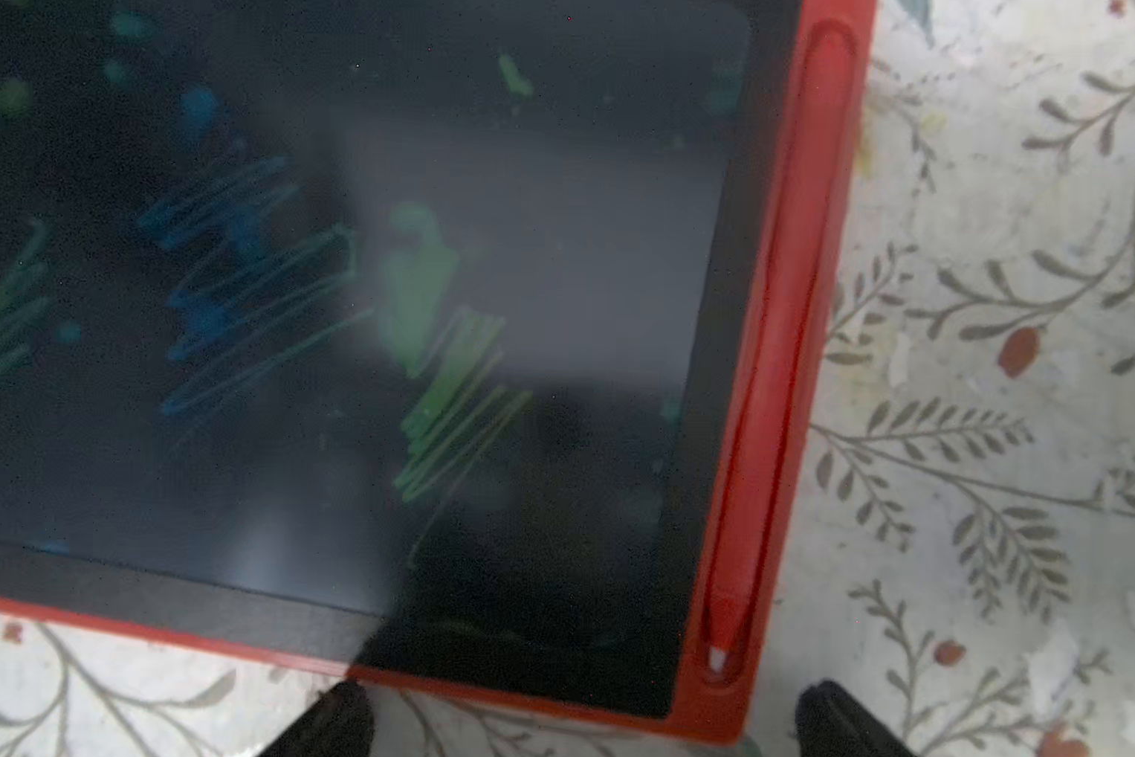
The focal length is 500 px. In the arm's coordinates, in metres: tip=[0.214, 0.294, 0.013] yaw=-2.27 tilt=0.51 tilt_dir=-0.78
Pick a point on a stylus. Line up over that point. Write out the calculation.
Stylus: at (776, 358)
Spot straight below the gripper: (597, 706)
Offset right in the image ~ 0.035 m
Offset up in the image ~ 0.064 m
Image right, in the arm's axes = (cos(yaw), sin(yaw)) = (cos(-2.27), sin(-2.27)) = (-0.644, -0.765)
Image up, in the arm's axes = (-sin(yaw), cos(yaw)) = (0.765, -0.644)
Move = offset right * image right + offset up * image up = 0.035 * (-0.644, -0.765) + 0.064 * (0.765, -0.644) = (0.026, -0.068) m
Goal = tip + move = (0.214, 0.294) + (0.026, -0.068) = (0.240, 0.226) m
Distance to move = sqrt(0.026**2 + (-0.068)**2) = 0.073 m
Lined up already (within 0.02 m)? 0.073 >= 0.02, so no
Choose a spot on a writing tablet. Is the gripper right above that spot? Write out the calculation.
Writing tablet: at (366, 296)
Spot straight below the gripper: (597, 706)
Offset right in the image ~ -0.043 m
Offset up in the image ~ 0.073 m
Image right, in the arm's axes = (cos(yaw), sin(yaw)) = (cos(-2.27), sin(-2.27)) = (-0.644, -0.765)
Image up, in the arm's axes = (-sin(yaw), cos(yaw)) = (0.765, -0.644)
Move = offset right * image right + offset up * image up = -0.043 * (-0.644, -0.765) + 0.073 * (0.765, -0.644) = (0.084, -0.014) m
Goal = tip + move = (0.214, 0.294) + (0.084, -0.014) = (0.298, 0.280) m
Distance to move = sqrt(0.084**2 + (-0.014)**2) = 0.085 m
Lined up (within 0.02 m)? 0.085 >= 0.02, so no
